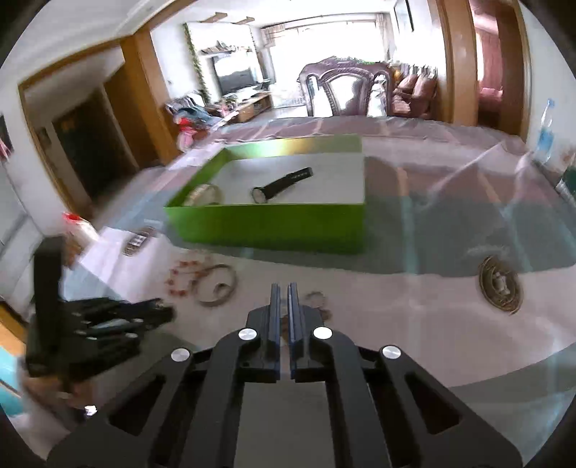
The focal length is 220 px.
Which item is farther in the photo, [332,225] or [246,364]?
[332,225]

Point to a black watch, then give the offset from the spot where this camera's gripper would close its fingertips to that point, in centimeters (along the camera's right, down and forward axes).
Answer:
[283, 184], offset (-0.4, -12.1, 24.0)

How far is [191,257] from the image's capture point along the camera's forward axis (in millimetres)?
312

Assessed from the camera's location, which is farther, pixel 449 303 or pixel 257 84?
pixel 257 84

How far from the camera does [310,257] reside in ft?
0.88

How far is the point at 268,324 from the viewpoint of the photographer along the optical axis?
0.09 m

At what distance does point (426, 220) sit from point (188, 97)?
12.594 feet

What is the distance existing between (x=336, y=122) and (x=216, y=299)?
2.086 feet

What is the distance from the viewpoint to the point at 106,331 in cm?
12.9

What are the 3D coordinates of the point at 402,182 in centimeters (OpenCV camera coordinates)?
(20.5, -9.0, 34.1)

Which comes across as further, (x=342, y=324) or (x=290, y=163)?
(x=290, y=163)

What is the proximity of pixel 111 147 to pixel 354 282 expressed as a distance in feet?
16.12

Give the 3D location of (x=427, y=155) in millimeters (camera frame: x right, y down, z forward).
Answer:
(318, -175, 397)

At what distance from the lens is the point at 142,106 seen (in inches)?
95.53

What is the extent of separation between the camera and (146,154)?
124.95 inches

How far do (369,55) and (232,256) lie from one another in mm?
5881

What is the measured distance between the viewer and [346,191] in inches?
13.44

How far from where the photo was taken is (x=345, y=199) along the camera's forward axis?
330mm
